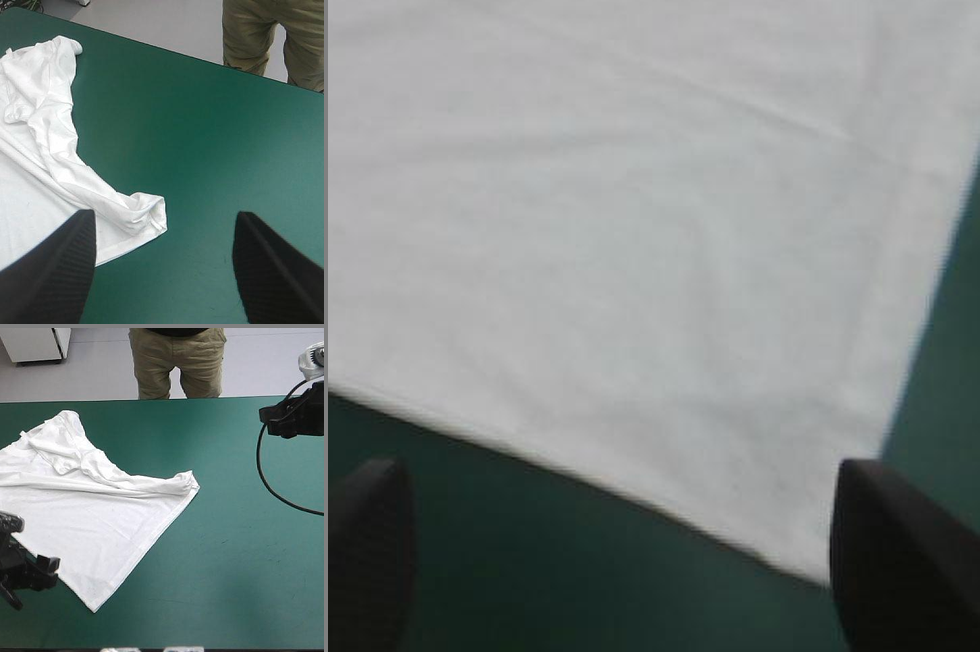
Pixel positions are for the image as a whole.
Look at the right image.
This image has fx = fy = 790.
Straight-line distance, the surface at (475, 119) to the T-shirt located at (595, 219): 6 centimeters.
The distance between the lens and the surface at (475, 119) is 29 centimeters.
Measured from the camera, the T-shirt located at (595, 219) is 29 centimeters away.
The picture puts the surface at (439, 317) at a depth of 28 centimeters.
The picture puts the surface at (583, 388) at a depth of 28 centimeters.
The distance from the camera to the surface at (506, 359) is 28 centimeters.
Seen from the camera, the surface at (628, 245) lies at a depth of 29 centimeters.
